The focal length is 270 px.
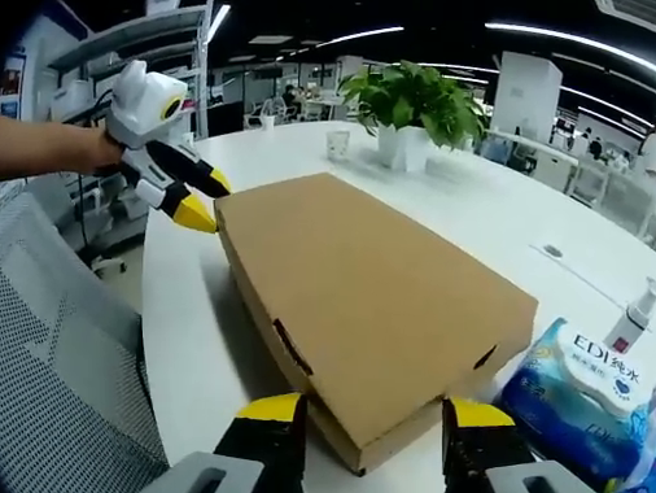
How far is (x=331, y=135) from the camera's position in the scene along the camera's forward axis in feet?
2.50

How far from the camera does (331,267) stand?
166 millimetres

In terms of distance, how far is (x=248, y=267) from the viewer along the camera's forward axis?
16.9 cm

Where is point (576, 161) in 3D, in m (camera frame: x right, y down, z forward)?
(2.571, -1.020, 1.932)

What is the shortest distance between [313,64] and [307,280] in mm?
7447

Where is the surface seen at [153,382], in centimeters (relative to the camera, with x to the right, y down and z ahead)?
(-16.9, 11.7, 19.5)

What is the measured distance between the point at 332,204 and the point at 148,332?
24.1cm

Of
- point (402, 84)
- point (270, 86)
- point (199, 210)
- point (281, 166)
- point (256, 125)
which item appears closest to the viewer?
point (199, 210)

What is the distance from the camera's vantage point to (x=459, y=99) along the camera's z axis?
55.6 centimetres

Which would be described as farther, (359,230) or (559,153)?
(559,153)

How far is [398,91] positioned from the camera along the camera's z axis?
564mm

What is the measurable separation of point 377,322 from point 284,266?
7.0cm

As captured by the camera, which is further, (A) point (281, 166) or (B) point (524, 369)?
(A) point (281, 166)

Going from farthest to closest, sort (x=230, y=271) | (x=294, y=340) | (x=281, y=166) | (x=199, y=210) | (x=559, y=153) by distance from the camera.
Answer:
1. (x=559, y=153)
2. (x=281, y=166)
3. (x=230, y=271)
4. (x=199, y=210)
5. (x=294, y=340)

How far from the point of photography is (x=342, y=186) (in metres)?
0.28

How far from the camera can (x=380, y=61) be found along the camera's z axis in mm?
5682

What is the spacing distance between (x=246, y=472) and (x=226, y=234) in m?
0.20

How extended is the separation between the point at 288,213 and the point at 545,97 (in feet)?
18.60

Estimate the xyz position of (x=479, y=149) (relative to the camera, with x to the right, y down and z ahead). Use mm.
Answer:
(2313, -1603, 3687)

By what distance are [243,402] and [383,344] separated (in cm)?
14.2

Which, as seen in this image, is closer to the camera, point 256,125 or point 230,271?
point 230,271

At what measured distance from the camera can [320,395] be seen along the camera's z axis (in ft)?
0.32

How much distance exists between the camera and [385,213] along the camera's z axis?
0.736 ft
